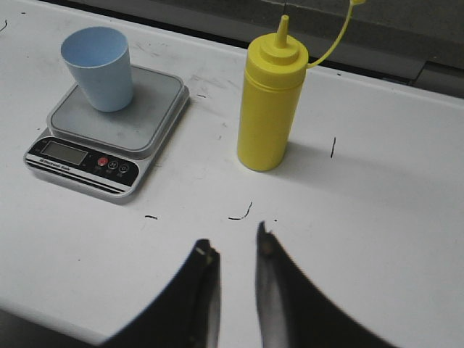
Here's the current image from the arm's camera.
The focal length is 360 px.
How far into the scene is the bottle at <278, 57>, counting from the camera? Answer in a sentence.

The bottle at <278, 57> is at a depth of 331 mm.

Width of the bottle at <278, 57> greater than 43 mm? Reply YES or NO.

YES

